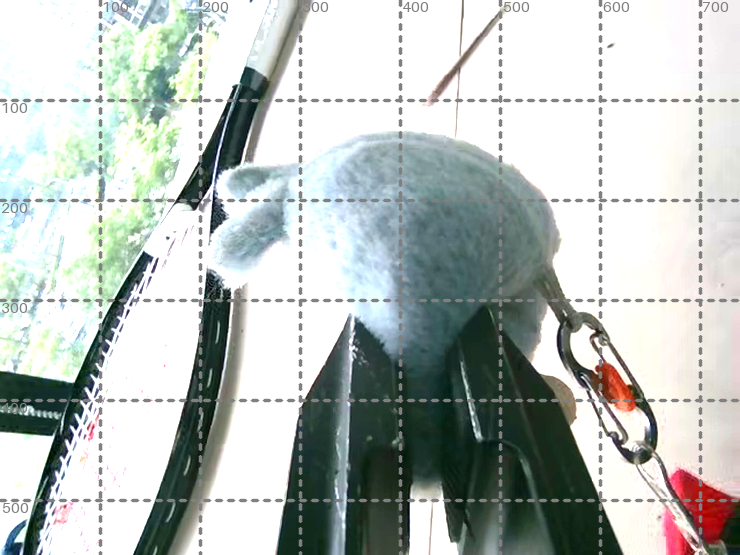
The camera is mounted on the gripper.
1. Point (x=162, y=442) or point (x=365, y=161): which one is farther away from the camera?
It would be point (x=162, y=442).
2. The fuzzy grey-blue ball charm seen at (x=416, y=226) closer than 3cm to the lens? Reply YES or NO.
NO
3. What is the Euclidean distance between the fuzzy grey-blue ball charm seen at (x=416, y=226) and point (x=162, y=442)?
Around 27.3cm, point to point.
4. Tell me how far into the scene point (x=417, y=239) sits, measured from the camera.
Depth: 6.7cm.
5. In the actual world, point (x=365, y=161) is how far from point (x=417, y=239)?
Best guess: 1.7cm.
